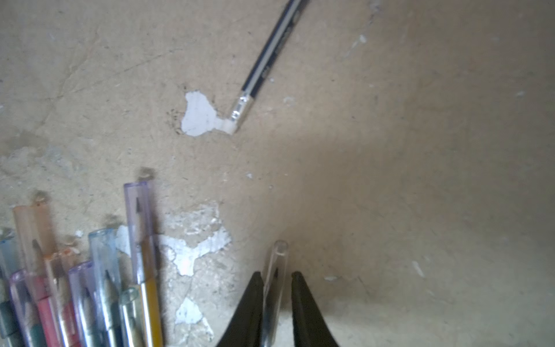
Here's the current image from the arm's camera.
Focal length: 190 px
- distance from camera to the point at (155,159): 4.0 in.
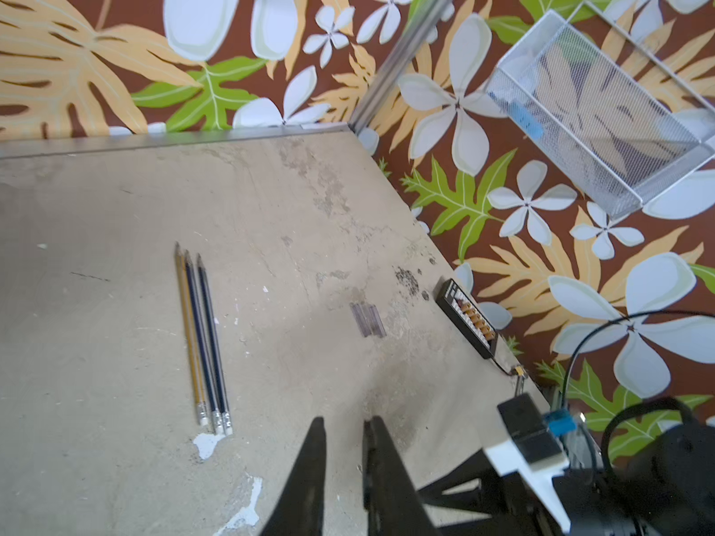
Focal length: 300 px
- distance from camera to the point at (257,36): 15.7 in.
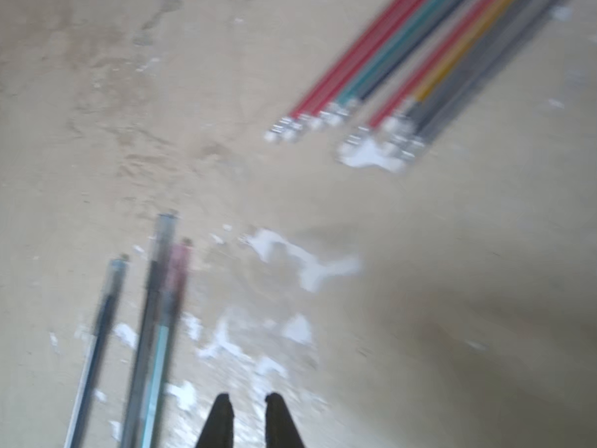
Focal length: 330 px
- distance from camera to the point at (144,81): 10.1 in.
